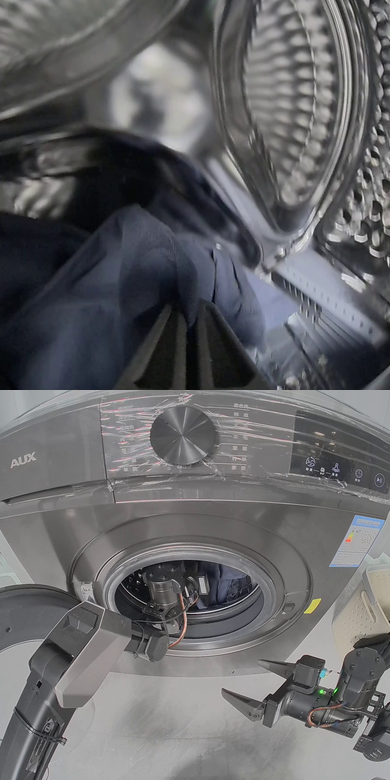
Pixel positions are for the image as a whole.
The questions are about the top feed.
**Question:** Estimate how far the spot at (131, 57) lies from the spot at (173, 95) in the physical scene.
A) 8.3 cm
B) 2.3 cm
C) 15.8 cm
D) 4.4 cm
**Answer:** D)

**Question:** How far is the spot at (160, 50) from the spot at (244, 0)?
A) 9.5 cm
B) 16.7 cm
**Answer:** A)

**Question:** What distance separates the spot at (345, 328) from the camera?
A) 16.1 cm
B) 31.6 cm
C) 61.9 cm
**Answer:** A)

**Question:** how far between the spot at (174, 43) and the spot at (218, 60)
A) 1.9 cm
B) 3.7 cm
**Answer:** B)

